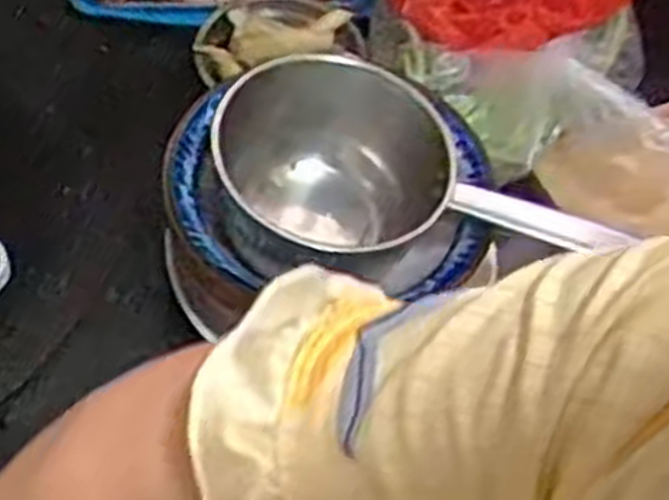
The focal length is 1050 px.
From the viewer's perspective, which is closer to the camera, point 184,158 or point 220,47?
point 184,158

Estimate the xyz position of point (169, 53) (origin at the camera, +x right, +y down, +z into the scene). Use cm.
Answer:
(-12.5, -14.9, 78.9)

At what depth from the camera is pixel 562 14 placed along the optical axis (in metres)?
0.769

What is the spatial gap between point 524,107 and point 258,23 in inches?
8.47

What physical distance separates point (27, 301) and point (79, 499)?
0.454m

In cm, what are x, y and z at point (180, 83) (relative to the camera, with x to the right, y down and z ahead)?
(-11.8, -12.8, 79.9)

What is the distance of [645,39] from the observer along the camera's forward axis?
0.770 meters

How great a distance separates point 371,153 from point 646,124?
0.214m

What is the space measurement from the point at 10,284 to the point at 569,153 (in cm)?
41.6

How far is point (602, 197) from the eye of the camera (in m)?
0.762

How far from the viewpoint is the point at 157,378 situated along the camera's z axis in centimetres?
34.0

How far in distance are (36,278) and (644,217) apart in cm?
44.3

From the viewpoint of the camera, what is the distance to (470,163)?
0.679 meters

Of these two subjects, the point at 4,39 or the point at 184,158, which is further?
the point at 4,39

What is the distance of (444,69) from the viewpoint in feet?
2.356

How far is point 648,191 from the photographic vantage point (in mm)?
754

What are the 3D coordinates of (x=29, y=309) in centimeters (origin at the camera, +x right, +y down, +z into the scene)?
(-22.6, 4.5, 76.8)

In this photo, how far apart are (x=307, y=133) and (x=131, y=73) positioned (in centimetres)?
21.4

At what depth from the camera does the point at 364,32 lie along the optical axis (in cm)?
76.3

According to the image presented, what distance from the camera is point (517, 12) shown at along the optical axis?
0.759m

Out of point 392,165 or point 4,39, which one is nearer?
point 392,165
